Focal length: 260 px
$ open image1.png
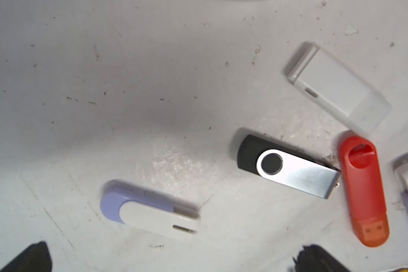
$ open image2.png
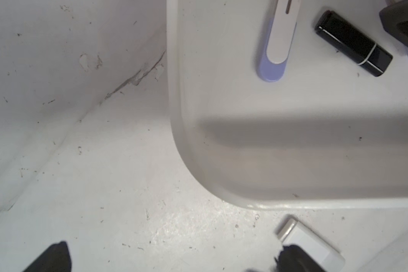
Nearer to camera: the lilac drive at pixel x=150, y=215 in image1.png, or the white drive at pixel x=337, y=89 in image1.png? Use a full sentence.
For the lilac drive at pixel x=150, y=215 in image1.png versus the white drive at pixel x=337, y=89 in image1.png, closer to the camera is the white drive.

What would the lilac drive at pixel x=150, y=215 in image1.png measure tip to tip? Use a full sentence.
Measured end to end, the lilac drive at pixel x=150, y=215 in image1.png is approximately 0.060 m.

